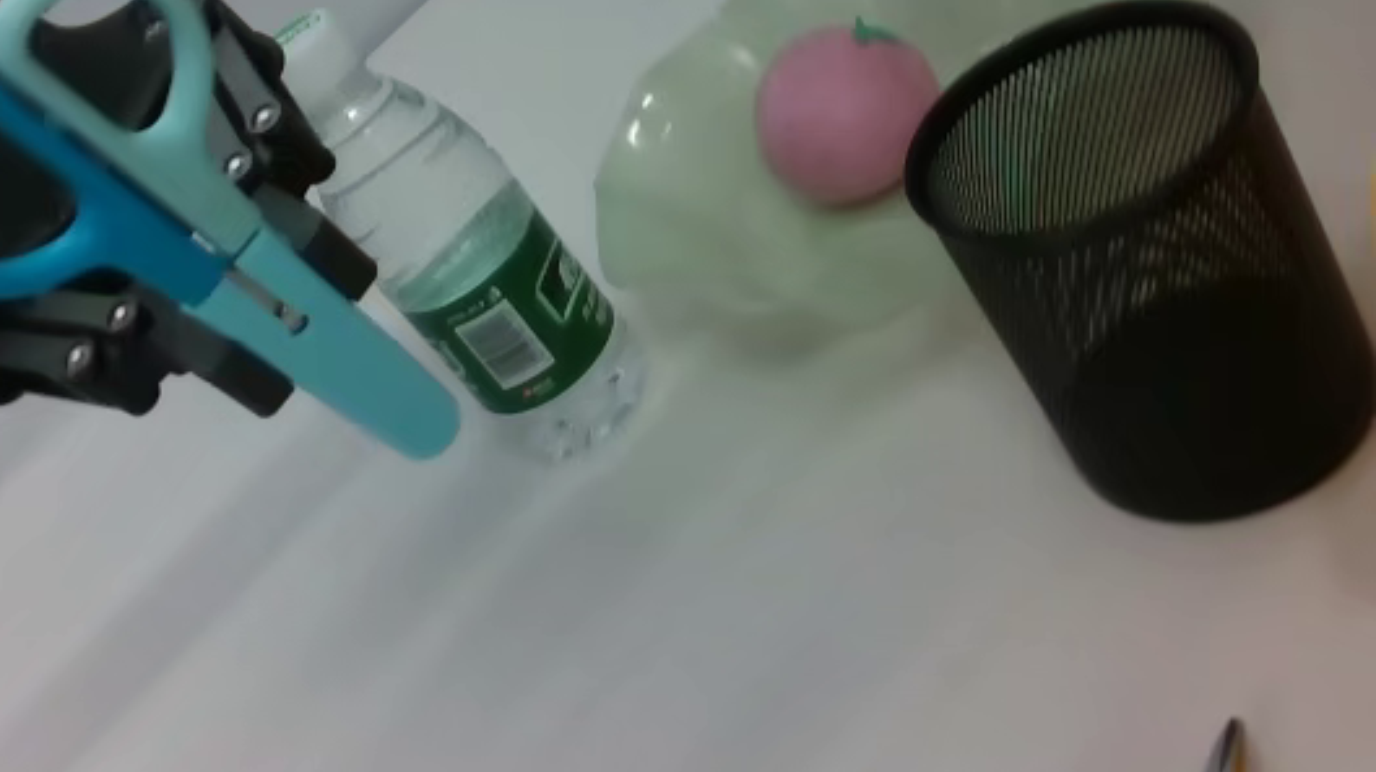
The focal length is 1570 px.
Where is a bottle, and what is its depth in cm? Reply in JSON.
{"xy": [477, 269], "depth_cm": 51.4}
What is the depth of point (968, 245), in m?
0.359
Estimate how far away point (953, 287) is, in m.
0.510
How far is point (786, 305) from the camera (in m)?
0.494
